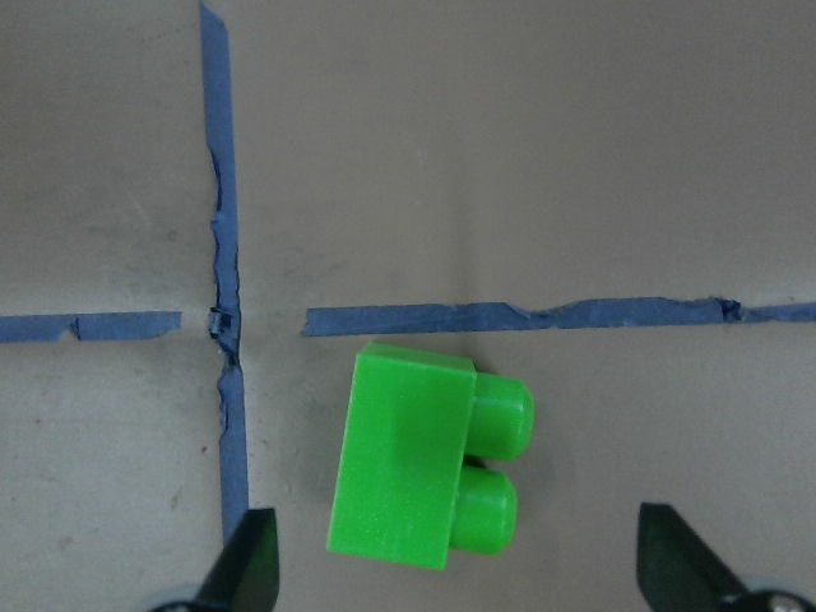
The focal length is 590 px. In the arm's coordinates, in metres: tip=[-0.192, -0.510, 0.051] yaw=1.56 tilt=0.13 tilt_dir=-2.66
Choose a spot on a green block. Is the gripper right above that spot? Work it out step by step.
Green block: pixel (423, 411)
Where the gripper would land: (455, 499)
Gap right in the image ≈ -0.008 m
Gap up in the image ≈ 0.028 m
Image right, in the arm's axes = (cos(yaw), sin(yaw)) = (cos(1.56), sin(1.56)) = (0.011, 1.000)
Image up, in the arm's axes = (-sin(yaw), cos(yaw)) = (-1.000, 0.011)
Move = gap right × image right + gap up × image up = -0.008 × (0.011, 1.000) + 0.028 × (-1.000, 0.011) = (-0.028, -0.008) m
New position = tip + move = (-0.192, -0.510) + (-0.028, -0.008) = (-0.220, -0.518) m
Length of the move = √((-0.028)² + (-0.008)²) = 0.029 m
Lined up (within 0.02 m)? 0.029 ≥ 0.02, so no
